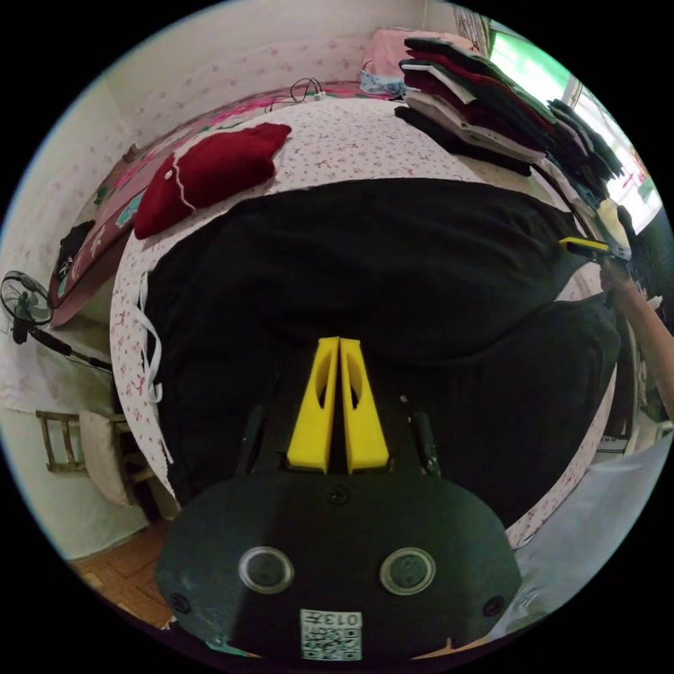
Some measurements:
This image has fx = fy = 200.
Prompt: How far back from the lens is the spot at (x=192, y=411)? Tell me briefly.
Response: That's 13.7 centimetres.

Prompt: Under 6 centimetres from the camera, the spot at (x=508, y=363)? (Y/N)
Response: N

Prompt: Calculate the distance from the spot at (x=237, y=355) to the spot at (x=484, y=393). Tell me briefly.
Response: The distance is about 21.7 centimetres.

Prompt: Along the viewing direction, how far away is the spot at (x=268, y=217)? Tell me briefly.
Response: Roughly 18.5 centimetres from the viewpoint.

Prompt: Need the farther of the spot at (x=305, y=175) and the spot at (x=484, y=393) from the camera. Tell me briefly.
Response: It's the spot at (x=305, y=175).

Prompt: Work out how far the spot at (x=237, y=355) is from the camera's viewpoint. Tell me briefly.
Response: Roughly 14.8 centimetres from the viewpoint.

